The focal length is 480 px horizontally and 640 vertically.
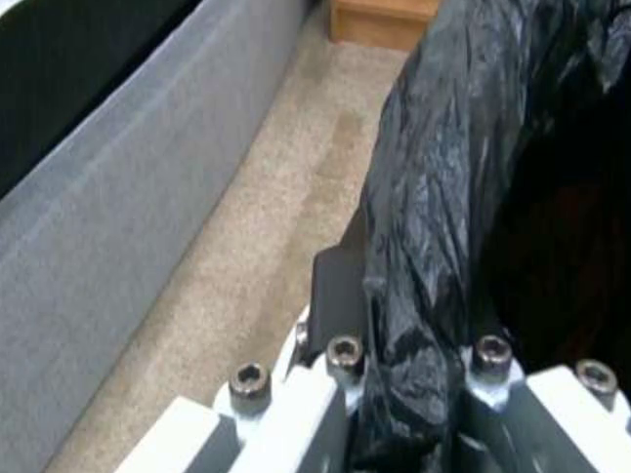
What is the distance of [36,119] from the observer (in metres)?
0.42

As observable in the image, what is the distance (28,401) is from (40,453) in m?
0.05

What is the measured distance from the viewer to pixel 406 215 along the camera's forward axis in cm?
9.9

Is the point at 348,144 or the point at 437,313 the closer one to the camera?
the point at 437,313

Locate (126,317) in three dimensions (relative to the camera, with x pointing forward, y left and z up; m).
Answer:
(0.541, 0.208, -0.067)

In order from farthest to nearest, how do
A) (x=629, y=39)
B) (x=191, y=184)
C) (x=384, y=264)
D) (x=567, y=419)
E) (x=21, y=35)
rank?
1. (x=191, y=184)
2. (x=21, y=35)
3. (x=629, y=39)
4. (x=384, y=264)
5. (x=567, y=419)

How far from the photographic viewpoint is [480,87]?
106mm

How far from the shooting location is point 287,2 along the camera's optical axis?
879 mm

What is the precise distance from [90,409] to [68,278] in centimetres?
12.3

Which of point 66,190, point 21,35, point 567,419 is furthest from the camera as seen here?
point 66,190

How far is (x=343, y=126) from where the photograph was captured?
815 millimetres

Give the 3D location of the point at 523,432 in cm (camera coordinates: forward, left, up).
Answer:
(8.4, -3.8, -2.7)

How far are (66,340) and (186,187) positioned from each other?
202 millimetres

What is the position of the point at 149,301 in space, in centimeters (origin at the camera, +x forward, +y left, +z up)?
(57.8, 19.5, -5.8)

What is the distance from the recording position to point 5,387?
0.41 meters

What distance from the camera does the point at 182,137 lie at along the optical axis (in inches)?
22.96

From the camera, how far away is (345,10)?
95.7cm

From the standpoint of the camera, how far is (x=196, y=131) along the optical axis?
0.61 meters

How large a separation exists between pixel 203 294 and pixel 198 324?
36 millimetres

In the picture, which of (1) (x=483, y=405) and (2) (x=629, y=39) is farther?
(2) (x=629, y=39)

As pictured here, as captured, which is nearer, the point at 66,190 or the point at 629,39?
the point at 629,39

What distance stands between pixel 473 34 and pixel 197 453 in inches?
3.58
